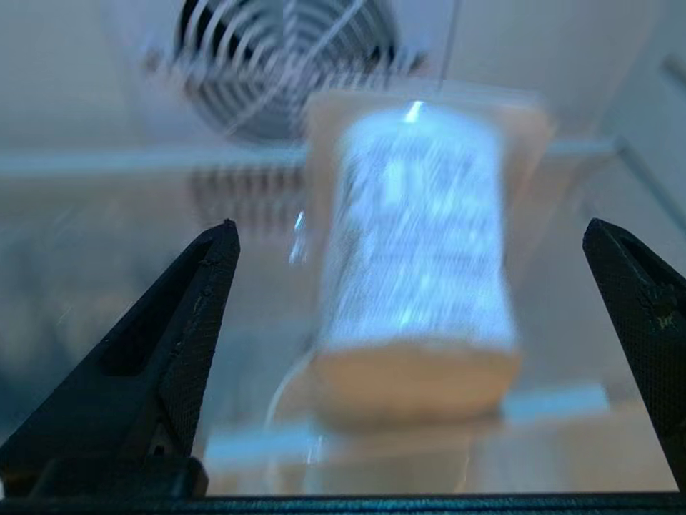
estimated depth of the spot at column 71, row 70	17.8 cm.
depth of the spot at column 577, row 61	18.2 cm.
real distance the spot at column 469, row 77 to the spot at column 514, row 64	1.9 cm.
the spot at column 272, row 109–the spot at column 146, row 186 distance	6.5 cm.
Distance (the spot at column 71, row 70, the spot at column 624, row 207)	22.6 cm.
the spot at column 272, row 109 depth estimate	19.0 cm.
